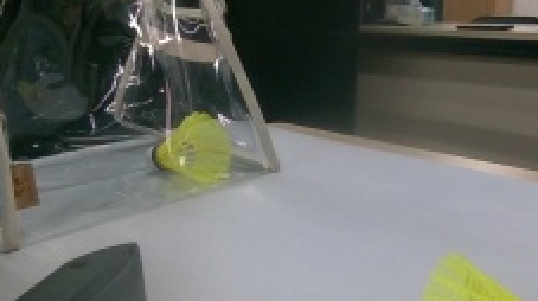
To get rid of the part of the bag at 100,124 with a single half-width crop, which side should I cut away, right or left? Answer: Left
If one arm comes in from the left edge of the photo and another from the right, which arm is nearer to the bag at 100,124, right or left? Answer: Left
